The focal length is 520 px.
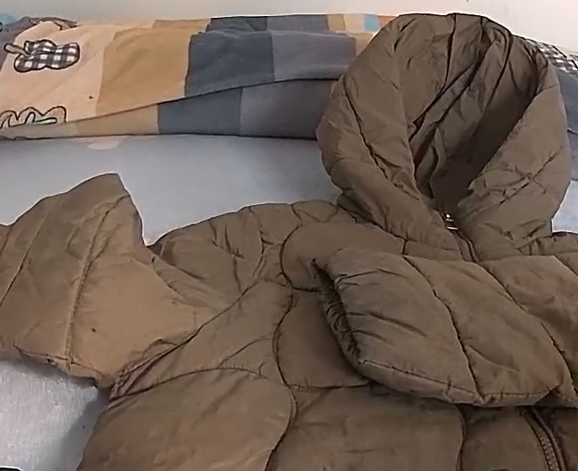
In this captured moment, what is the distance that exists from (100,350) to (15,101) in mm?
490

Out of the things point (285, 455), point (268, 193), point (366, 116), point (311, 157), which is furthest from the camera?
point (311, 157)

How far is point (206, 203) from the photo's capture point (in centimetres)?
51.0

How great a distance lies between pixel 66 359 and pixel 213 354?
0.271 feet

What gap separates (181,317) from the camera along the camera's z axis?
299 millimetres

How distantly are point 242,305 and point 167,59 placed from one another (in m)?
0.438

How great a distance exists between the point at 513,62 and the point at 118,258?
467mm

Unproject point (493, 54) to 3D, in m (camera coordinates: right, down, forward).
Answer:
(0.229, -0.210, 0.531)

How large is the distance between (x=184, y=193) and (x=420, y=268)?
0.280 meters

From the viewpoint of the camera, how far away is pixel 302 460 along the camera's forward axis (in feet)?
0.735

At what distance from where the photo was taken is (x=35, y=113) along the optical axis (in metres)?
0.618

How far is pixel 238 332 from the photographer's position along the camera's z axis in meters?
0.304

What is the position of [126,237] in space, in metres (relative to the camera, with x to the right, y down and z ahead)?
(-0.106, 0.000, 0.330)

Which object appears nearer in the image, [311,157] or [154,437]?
[154,437]

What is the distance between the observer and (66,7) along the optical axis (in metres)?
0.999

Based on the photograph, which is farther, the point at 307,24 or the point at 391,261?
the point at 307,24

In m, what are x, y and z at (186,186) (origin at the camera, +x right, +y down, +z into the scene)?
(-0.107, -0.052, 0.540)

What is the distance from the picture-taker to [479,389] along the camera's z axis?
258mm

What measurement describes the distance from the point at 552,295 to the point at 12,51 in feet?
2.228

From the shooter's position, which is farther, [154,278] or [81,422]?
[154,278]

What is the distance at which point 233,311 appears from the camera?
322 mm

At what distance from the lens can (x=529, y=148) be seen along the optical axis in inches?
18.48

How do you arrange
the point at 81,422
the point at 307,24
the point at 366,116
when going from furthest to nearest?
the point at 307,24
the point at 366,116
the point at 81,422
